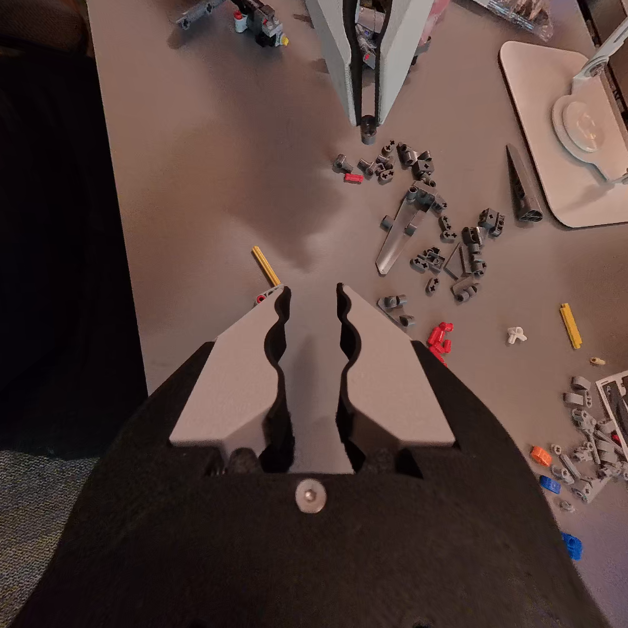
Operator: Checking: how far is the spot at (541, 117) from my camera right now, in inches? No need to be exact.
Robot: 11in
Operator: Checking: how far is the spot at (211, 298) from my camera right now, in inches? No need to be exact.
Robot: 7in
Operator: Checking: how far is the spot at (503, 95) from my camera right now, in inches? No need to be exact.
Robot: 11in
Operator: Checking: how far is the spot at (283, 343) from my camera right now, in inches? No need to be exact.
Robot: 4in
